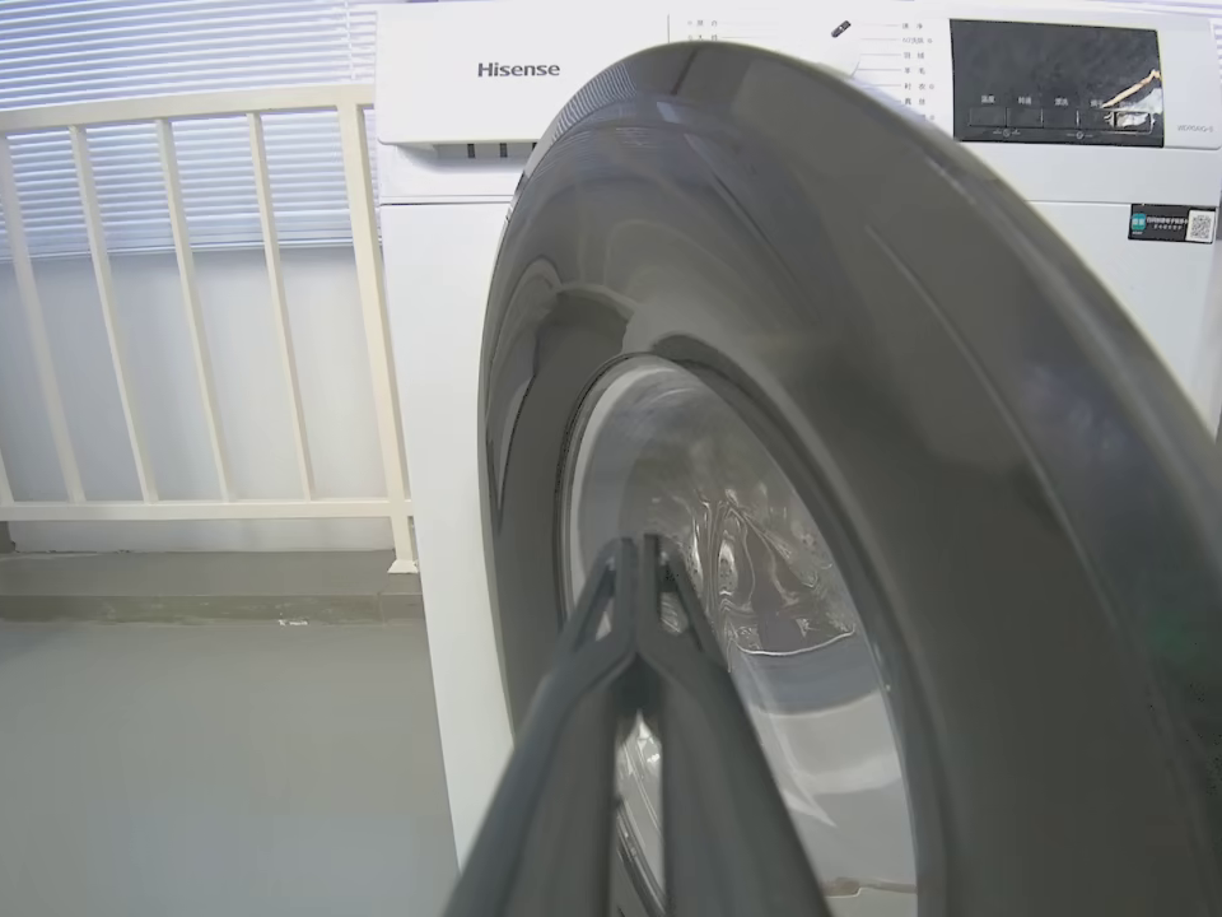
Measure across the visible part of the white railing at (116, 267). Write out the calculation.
Actual size ≈ 78.2 cm
Endpoints: (102, 102), (138, 520)
Size in pixels = √((138 − 102)² + (520 − 102)²) = 420 px
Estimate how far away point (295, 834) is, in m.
0.74
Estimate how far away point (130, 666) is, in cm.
108.0
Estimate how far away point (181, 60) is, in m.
1.05
